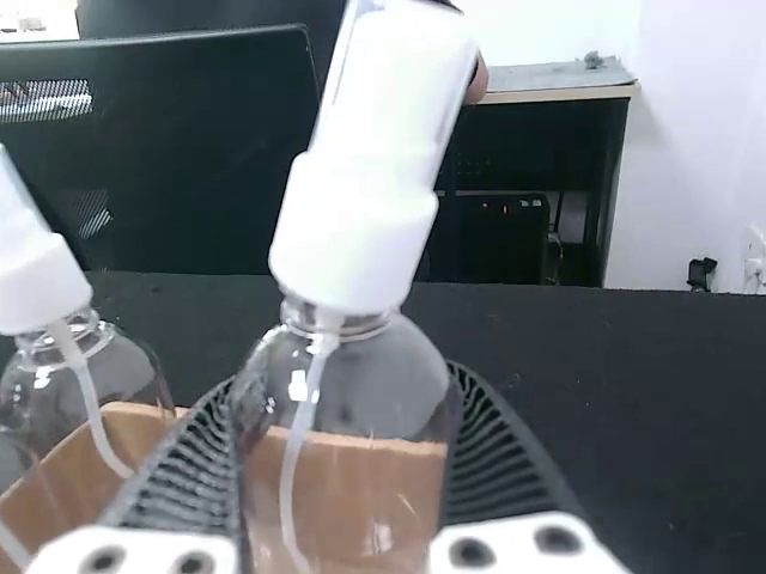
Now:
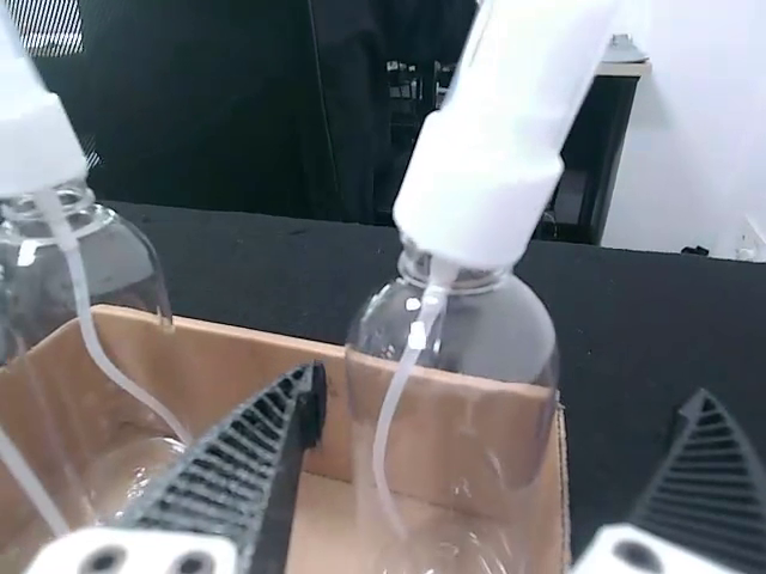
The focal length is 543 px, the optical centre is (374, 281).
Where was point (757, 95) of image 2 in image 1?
[748, 106]
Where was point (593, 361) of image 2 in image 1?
[581, 407]
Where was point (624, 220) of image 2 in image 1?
[629, 237]
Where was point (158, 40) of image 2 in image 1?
[160, 112]
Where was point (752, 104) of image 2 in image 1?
[744, 116]
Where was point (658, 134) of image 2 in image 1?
[655, 151]
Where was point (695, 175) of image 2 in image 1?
[696, 188]
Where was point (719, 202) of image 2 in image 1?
[722, 214]
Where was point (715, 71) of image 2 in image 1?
[704, 86]
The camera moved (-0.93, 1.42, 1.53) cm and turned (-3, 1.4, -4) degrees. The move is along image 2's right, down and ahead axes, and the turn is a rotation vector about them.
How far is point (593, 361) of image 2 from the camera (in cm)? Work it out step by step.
Same point in image 1: (581, 407)
Lens distortion: small
Without the rotation = (581, 407) rotated by (3, -1.4, 4) degrees = (556, 390)
Parallax in x = 556 − 593 = -37 px
Pixels from centre = 556 − 374 = 182 px
Depth = (focal length × move right − pixels from centre × move ahead) / parallax = (543 × (-0.93) − 182 × 1.53) / (-37) = (-504.99 − 278.46) / (-37) = -783.45 / (-37) = 21.2 cm
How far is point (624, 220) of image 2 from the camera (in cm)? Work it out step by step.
Same point in image 1: (629, 237)
Lens distortion: small
Without the rotation = (629, 237) rotated by (3, -1.4, 4) degrees = (618, 226)
Parallax in x = 618 − 624 = -6 px, too small to triangulate
Depth by eye ≈ 143.7 cm
